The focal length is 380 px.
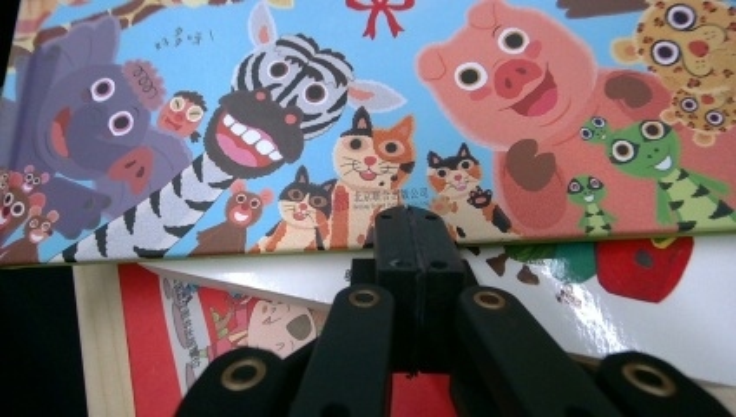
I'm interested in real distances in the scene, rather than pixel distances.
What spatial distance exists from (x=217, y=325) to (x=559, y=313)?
0.335ft

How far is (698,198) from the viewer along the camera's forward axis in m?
0.09

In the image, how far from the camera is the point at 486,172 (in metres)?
0.09

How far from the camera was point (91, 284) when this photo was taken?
0.15 m

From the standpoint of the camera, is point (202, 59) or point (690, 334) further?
point (202, 59)

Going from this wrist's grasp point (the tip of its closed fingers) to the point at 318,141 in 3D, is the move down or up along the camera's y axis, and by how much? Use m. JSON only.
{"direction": "up", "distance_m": 0.024}

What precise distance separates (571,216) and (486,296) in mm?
36

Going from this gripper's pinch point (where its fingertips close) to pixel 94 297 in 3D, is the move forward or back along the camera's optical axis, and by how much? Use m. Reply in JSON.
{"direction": "forward", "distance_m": 0.031}

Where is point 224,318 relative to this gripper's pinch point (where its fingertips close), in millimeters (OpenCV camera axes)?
(-56, 30, 12)

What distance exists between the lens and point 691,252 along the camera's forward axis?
91mm

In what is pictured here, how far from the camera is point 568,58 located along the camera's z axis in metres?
0.10

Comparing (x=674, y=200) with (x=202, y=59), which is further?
(x=202, y=59)

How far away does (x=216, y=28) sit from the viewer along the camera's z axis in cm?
11.3

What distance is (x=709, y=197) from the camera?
8.5 cm

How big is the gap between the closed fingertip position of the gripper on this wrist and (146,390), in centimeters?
9.2

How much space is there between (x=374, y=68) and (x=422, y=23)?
19mm

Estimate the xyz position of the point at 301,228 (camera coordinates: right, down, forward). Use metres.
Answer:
(-0.016, 0.005, 0.094)

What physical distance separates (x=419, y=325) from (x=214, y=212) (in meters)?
0.06

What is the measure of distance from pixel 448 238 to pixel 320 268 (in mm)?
35

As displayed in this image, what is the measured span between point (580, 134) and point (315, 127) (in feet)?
0.22

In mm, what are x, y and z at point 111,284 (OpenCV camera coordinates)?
(-98, 29, 144)

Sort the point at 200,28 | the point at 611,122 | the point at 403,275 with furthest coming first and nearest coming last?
the point at 200,28 → the point at 611,122 → the point at 403,275

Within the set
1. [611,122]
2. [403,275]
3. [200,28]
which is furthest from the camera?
[200,28]

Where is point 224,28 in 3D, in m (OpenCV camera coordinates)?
(-0.043, -0.054, 0.112)

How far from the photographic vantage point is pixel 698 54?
93mm

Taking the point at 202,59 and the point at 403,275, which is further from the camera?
the point at 202,59

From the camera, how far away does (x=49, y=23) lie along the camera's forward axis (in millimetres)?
125
